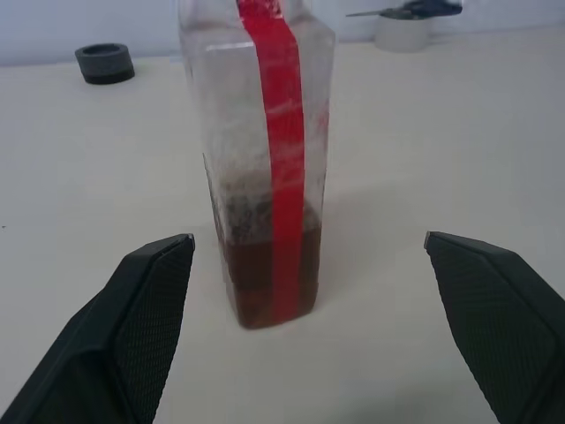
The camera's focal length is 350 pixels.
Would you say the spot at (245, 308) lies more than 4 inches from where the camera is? Yes
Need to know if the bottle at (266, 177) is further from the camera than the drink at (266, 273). No
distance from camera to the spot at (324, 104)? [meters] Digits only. 0.12
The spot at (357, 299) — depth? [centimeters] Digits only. 18
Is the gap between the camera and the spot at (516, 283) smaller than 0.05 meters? No
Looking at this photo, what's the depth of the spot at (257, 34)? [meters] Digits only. 0.10
